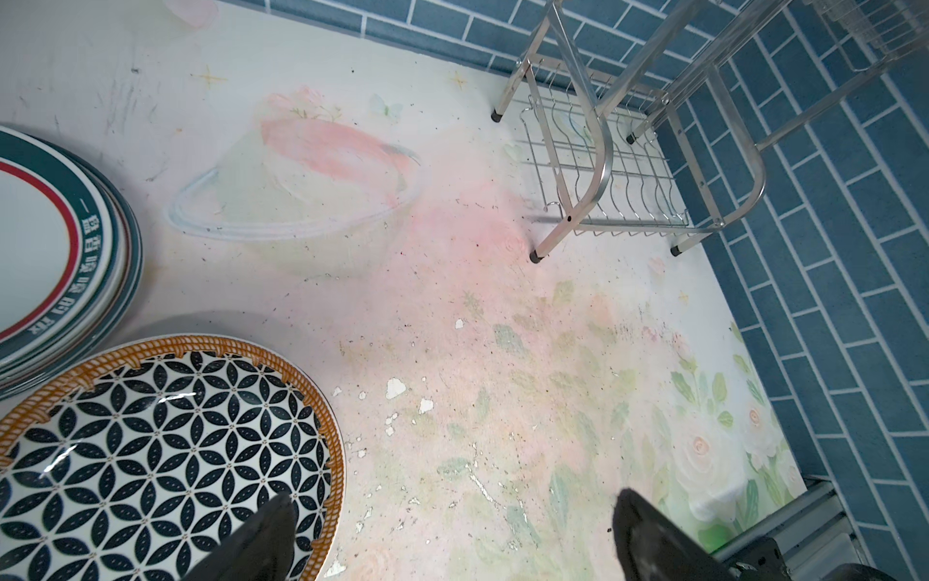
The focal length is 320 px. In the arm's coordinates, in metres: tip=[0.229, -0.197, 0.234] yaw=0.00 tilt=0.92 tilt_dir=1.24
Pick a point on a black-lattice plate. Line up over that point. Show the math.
Black-lattice plate: pixel (150, 442)
Where the gripper would land: (354, 467)
Error right in the image ≈ -0.142 m
Error up in the image ≈ 0.018 m
Image right, in the arm's axes = (cos(yaw), sin(yaw)) = (cos(0.00), sin(0.00)) = (1.000, 0.000)
Image up, in the arm's axes = (-sin(yaw), cos(yaw)) = (0.000, 1.000)
Move = error right * image right + error up * image up = -0.142 * (1.000, 0.000) + 0.018 * (0.000, 1.000) = (-0.142, 0.018) m
Goal = tip + move = (0.229, -0.197) + (-0.142, 0.018) = (0.087, -0.179) m
Length of the move = sqrt((-0.142)^2 + 0.018^2) = 0.143 m
Already lined up (within 0.02 m)? 0.143 >= 0.02, so no
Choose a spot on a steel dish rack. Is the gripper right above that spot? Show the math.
Steel dish rack: pixel (600, 166)
Where the gripper would land: (354, 467)
Error right in the image ≈ 0.187 m
Error up in the image ≈ 0.254 m
Image right, in the arm's axes = (cos(yaw), sin(yaw)) = (cos(0.00), sin(0.00)) = (1.000, 0.000)
Image up, in the arm's axes = (-sin(yaw), cos(yaw)) = (0.000, 1.000)
Move = error right * image right + error up * image up = 0.187 * (1.000, 0.000) + 0.254 * (0.000, 1.000) = (0.187, 0.254) m
Goal = tip + move = (0.229, -0.197) + (0.187, 0.254) = (0.416, 0.057) m
Length of the move = sqrt(0.187^2 + 0.254^2) = 0.315 m
Lined up (within 0.02 m)? 0.315 >= 0.02, so no
